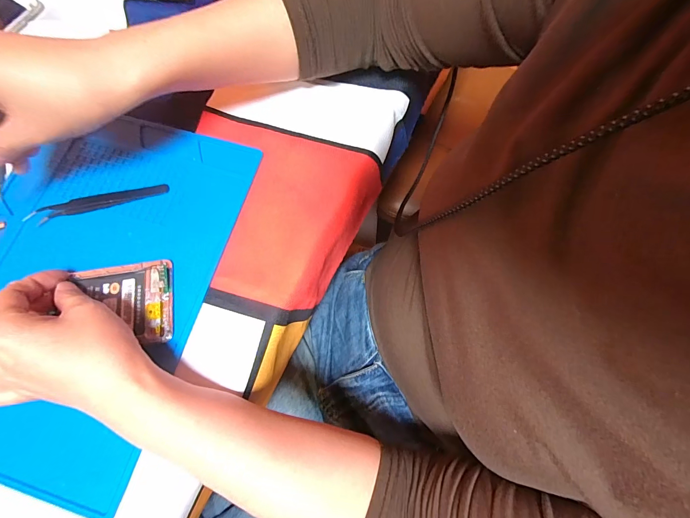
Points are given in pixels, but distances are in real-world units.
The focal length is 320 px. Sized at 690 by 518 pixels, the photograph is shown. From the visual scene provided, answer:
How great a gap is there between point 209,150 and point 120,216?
102 millimetres

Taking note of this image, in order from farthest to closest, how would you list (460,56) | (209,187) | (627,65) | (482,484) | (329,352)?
(329,352)
(209,187)
(460,56)
(482,484)
(627,65)

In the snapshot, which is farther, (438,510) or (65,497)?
(65,497)

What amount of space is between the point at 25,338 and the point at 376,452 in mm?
248

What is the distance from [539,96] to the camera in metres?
0.172

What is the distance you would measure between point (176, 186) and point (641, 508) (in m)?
0.365

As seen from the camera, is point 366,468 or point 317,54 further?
point 317,54

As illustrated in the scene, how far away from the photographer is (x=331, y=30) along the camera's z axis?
267 mm

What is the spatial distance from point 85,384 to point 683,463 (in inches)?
11.77

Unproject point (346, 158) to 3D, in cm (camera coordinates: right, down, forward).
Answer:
(0.2, -9.8, 31.4)

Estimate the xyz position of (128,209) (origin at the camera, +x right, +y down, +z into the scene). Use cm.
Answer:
(-20.1, -4.6, 30.1)

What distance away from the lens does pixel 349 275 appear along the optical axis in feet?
1.330

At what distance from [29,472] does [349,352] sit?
0.276 metres

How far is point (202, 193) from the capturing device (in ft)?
0.994

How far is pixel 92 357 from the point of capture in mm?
211

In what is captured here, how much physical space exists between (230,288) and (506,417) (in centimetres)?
22.2

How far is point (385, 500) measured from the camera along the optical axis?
21.8 cm

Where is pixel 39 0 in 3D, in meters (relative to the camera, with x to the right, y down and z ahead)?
(-0.352, -0.298, 0.373)

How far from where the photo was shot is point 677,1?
129mm

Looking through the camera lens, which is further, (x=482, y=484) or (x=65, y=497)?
(x=65, y=497)

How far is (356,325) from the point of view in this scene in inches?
14.58

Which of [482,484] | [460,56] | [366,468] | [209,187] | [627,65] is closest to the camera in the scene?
[627,65]

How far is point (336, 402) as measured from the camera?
0.376m
